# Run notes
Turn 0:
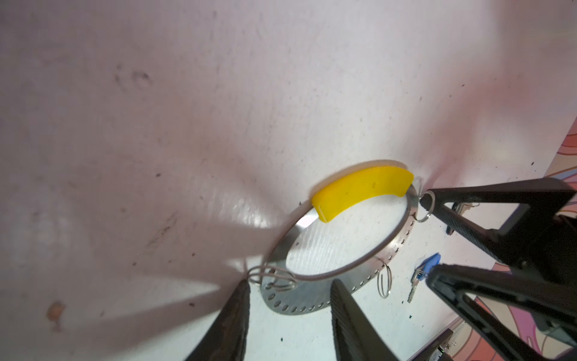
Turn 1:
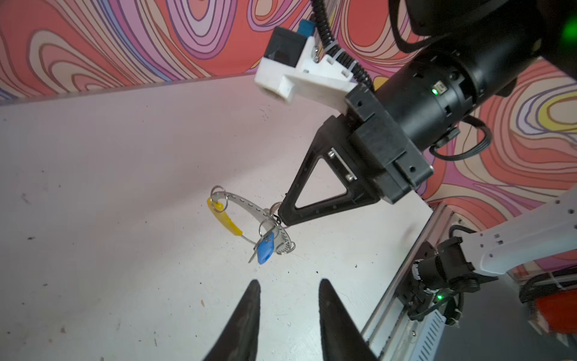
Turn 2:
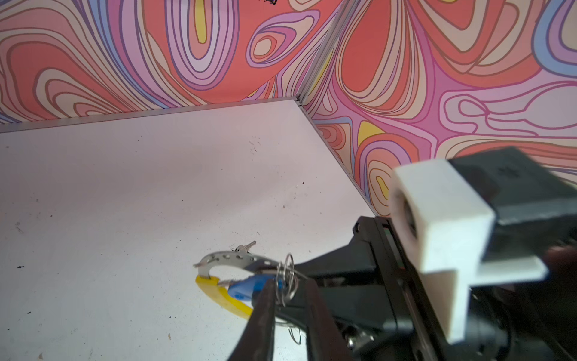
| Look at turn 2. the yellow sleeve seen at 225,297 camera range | 147 millimeters. |
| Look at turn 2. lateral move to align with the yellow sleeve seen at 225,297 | 46 millimeters to the left. |
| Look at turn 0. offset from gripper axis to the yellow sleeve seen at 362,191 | 42 millimeters to the right, 30 millimeters up. |
